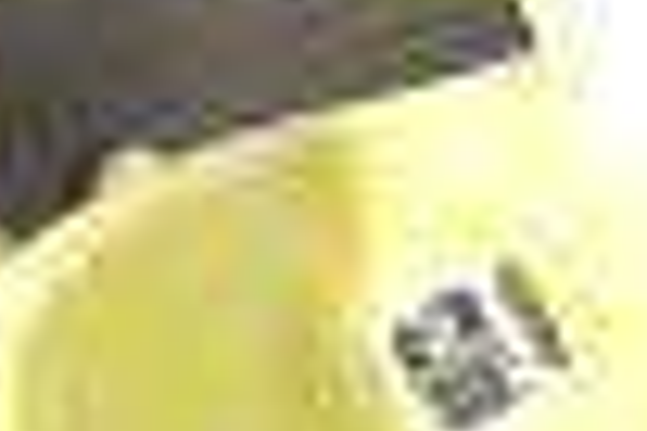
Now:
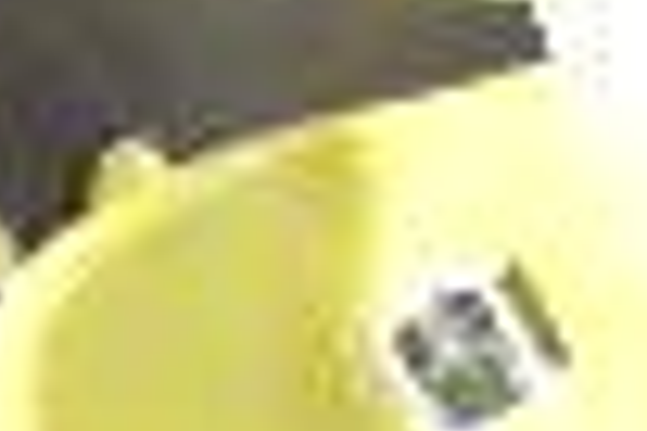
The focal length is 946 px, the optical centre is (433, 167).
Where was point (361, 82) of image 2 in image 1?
[353, 84]
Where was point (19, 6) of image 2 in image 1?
[22, 15]
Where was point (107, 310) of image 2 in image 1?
[93, 313]
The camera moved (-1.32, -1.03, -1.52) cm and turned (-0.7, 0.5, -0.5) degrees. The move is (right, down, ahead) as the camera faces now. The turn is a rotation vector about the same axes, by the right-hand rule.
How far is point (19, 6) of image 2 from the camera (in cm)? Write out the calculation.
Match in image 1: (22, 15)
Lens distortion: too large to triangulate
Depth by eye ≈ 232.3 cm
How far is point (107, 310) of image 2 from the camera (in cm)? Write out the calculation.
Match in image 1: (93, 313)
Lens distortion: too large to triangulate
Depth by eye ≈ 75.0 cm
